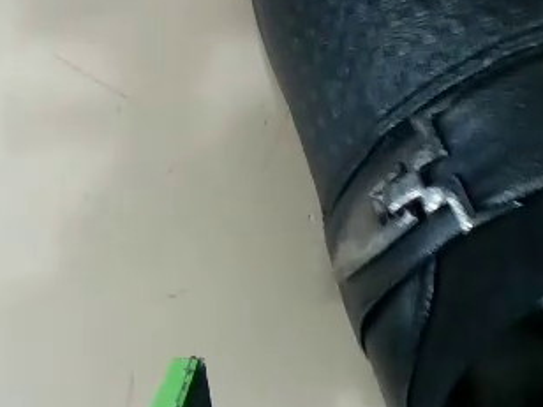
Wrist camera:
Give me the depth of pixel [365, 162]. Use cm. Maybe 11.4 cm.
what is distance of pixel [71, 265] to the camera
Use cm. Around 18.1 cm.
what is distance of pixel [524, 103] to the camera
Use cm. It's about 9.6 cm away.
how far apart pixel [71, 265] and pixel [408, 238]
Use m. Roughly 0.113 m.
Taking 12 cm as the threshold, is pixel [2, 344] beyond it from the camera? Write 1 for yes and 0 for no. 1
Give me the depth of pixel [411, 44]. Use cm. Somewhere near 10.9 cm.
